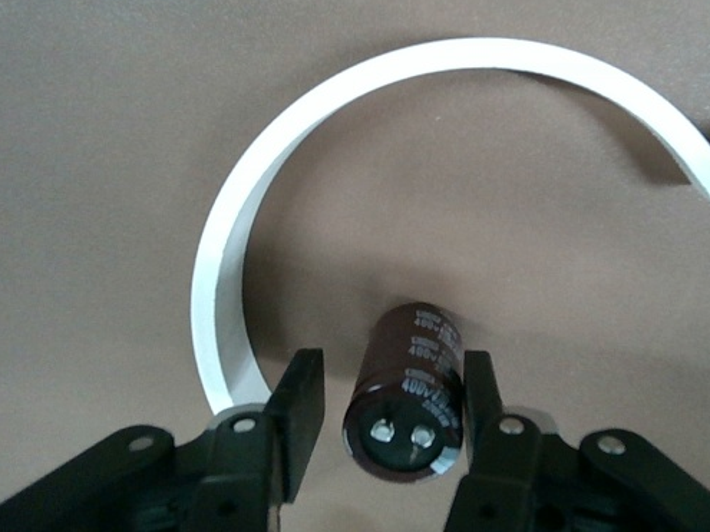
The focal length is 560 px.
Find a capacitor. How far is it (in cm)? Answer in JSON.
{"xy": [406, 396], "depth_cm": 13.3}
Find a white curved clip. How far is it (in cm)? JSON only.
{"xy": [393, 73], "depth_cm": 13.8}
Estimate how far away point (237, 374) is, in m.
0.168
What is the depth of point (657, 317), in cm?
18.0
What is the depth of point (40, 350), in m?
0.185
